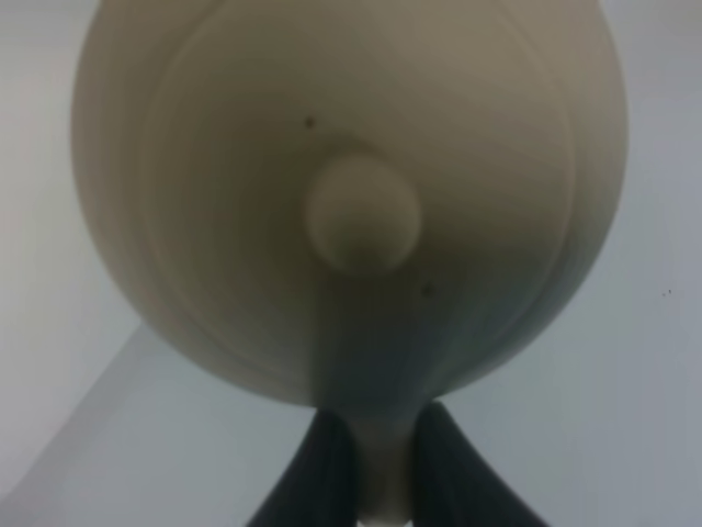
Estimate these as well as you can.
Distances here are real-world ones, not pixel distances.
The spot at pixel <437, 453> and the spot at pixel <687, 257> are 0.234 m apart.
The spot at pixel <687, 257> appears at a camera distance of 0.287 m.
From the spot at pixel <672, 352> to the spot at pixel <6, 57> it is 0.296 m.
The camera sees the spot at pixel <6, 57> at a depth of 0.233 m.
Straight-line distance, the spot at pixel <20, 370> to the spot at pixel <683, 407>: 0.325 m.
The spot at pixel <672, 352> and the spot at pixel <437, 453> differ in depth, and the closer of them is the spot at pixel <437, 453>.
